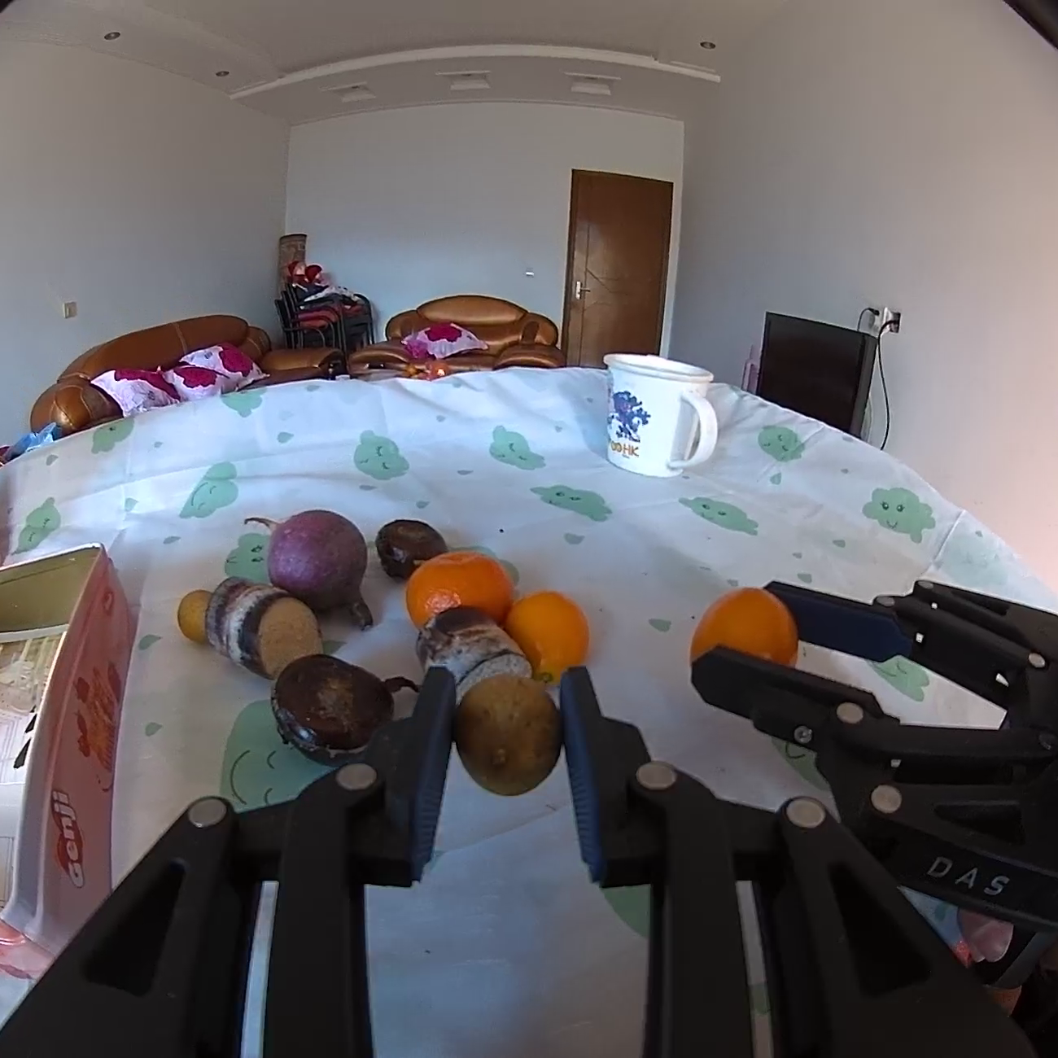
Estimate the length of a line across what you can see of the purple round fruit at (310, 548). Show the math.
Actual size ≈ 4.8 cm
Endpoints: (305, 511), (319, 614)
Size in pixels = √((319 − 305)² + (614 − 511)²) = 104 px
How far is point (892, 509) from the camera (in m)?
0.325
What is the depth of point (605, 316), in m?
3.956
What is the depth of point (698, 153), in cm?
276.3
